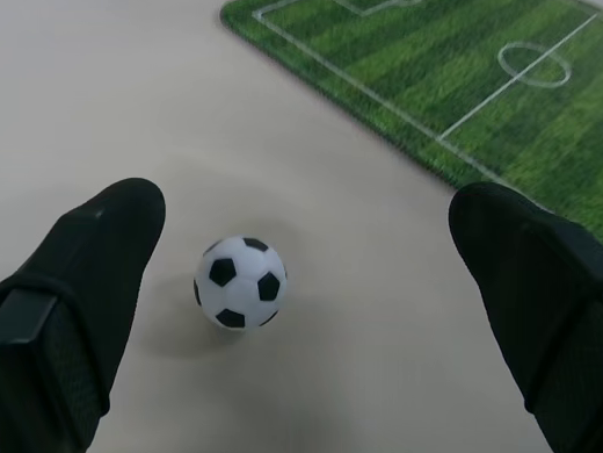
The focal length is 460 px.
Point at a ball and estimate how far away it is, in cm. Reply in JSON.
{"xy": [240, 281], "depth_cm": 10.4}
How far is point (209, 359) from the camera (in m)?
0.108
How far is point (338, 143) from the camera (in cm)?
16.6
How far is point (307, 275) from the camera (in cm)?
12.6
